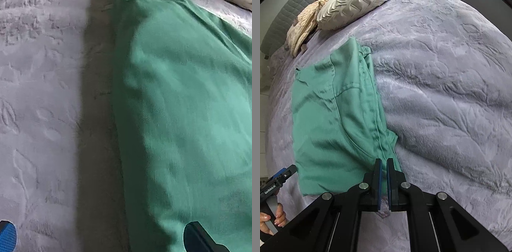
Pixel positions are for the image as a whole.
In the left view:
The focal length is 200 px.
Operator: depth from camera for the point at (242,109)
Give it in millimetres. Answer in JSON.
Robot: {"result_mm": 174}
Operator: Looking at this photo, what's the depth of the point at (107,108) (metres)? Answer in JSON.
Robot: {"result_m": 0.191}
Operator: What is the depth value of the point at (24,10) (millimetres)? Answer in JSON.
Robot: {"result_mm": 238}
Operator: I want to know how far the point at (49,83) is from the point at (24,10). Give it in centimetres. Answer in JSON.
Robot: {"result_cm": 15.5}
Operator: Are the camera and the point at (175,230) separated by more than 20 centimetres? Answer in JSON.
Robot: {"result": false}
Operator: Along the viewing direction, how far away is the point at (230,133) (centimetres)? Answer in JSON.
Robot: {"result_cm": 15.8}
